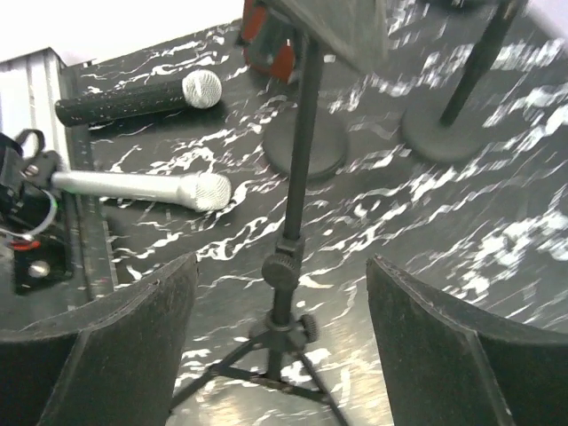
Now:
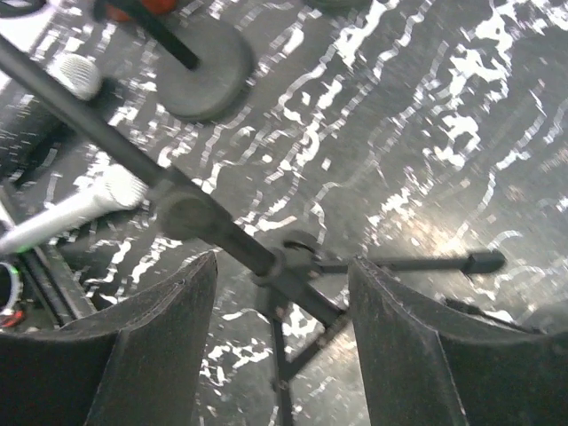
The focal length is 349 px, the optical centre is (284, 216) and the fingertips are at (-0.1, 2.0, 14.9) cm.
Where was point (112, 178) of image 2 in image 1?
[204, 183]
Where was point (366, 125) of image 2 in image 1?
[410, 248]
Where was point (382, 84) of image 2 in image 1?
[432, 227]
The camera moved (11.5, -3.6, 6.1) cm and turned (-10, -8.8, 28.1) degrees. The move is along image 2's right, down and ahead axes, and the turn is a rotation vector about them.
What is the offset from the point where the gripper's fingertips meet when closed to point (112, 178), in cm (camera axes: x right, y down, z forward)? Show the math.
Match in image 1: (204, 183)
Lens distortion: small
Without the rotation = (204, 183) rotated by (10, 8.8, -28.1) degrees = (235, 153)
Parallax in x = 235 - 112 = 123 px
Pixels from centre = 235 - 284 = -49 px
Depth = (focal length × move right - pixels from centre × move ahead) / parallax = (349 × 11.5 - (-49) × 6.1) / 123 = (4013.5 - (-298.9)) / 123 = 4312.4 / 123 = 35.1 cm
Right of the camera ≈ -17.4 cm
Down from the camera ≈ -3.8 cm
Offset = (right, down, depth) - fingertips = (-17.4, -3.8, 35.1) - (-0.1, 2.0, 14.9) = (-17.3, -5.8, 20.2) cm
Would the fingertips close on that exact spot? no
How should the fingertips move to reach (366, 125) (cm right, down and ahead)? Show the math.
Match in image 1: (410, 248)
Lens distortion: small
Without the rotation = (410, 248) rotated by (10, 8.8, -28.1) degrees = (460, 107)
Parallax in x = 460 - 366 = 94 px
Pixels from centre = 460 - 284 = 176 px
Depth = (focal length × move right - pixels from centre × move ahead) / parallax = (349 × 11.5 - 176 × 6.1) / 94 = (4013.5 - 1073.6) / 94 = 2939.9 / 94 = 31.3 cm
Right of the camera = (x - centre x) × depth / focal length = (366 - 284) × 31.3 / 349 = 7.4 cm
Down from the camera = (y - centre y) × depth / focal length = (125 - 216) × 31.3 / 349 = -8.2 cm
Offset = (right, down, depth) - fingertips = (7.4, -8.2, 31.3) - (-0.1, 2.0, 14.9) = (7.5, -10.2, 16.4) cm
Would the fingertips close on that exact spot? no
